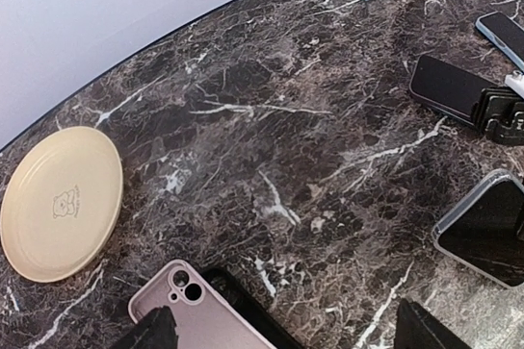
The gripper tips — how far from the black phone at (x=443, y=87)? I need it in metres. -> 0.350 metres
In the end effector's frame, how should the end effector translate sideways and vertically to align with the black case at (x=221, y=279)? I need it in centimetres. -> 5.7 centimetres left, then 14.0 centimetres down
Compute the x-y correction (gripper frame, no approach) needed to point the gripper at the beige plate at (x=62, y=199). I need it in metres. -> 0.270 metres left, then 0.108 metres down
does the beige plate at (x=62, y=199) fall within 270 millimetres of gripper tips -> nope
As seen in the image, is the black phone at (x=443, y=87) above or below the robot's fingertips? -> above
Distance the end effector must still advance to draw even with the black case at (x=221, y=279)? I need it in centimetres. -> 15.3 centimetres
